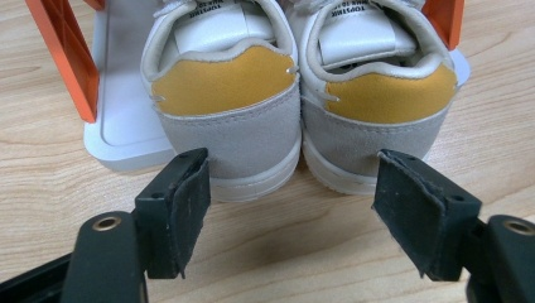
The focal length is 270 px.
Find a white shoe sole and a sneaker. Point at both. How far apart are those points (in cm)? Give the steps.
White shoe sole: at (350, 183), depth ≈ 11.1 cm
Sneaker: at (380, 78), depth ≈ 8.8 cm
Offset across the image ≈ 3.6 cm
Depth offset = 11.1 - 8.8 = 2.3 cm
Total distance = √(offset across the image² + depth offset²) = √(3.6² + 2.3²) = 4.3 cm
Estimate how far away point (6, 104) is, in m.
0.182
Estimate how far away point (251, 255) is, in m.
0.134
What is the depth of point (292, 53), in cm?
8.7
